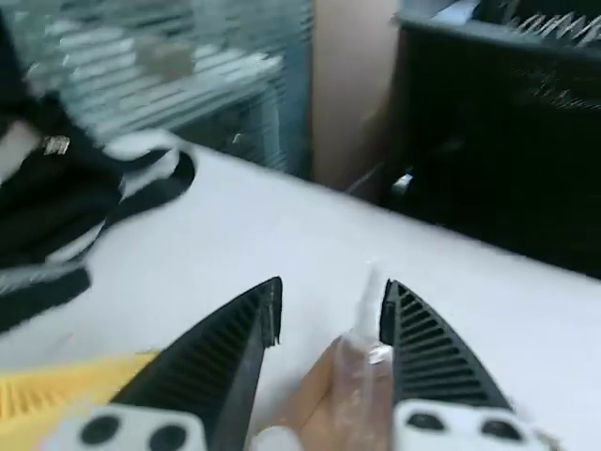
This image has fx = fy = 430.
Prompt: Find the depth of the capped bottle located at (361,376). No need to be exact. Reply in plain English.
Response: The range from the camera to the capped bottle located at (361,376) is 27 cm.

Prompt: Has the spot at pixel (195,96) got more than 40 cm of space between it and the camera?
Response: Yes.

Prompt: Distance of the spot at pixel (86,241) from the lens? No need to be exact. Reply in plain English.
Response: The spot at pixel (86,241) sits 47 cm from the camera.

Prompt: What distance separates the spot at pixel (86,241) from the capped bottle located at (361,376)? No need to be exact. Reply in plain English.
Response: Straight-line distance, the spot at pixel (86,241) to the capped bottle located at (361,376): 34 cm.

